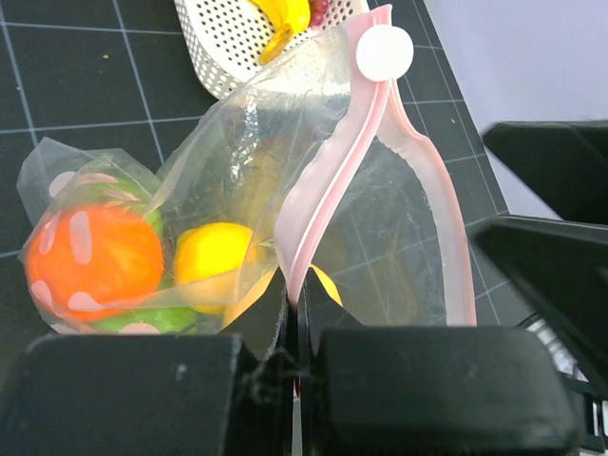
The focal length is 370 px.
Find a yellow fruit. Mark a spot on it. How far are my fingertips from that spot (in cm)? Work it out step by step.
Where the fingertips would meet: at (296, 275), depth: about 14.9 cm
Yellow fruit: at (212, 251), depth: about 25.8 cm
Ahead = object depth - fingertip depth = 25.8 - 14.9 = 10.9 cm
Right of the fingertips: about -6.1 cm
Down from the fingertips: about -0.4 cm
Total distance = sqrt(ahead^2 + right^2 + down^2) = sqrt(10.9^2 + (-6.1)^2 + (-0.4)^2) = 12.5 cm
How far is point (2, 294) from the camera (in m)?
0.293
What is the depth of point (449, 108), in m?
0.656
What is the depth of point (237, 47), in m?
0.459
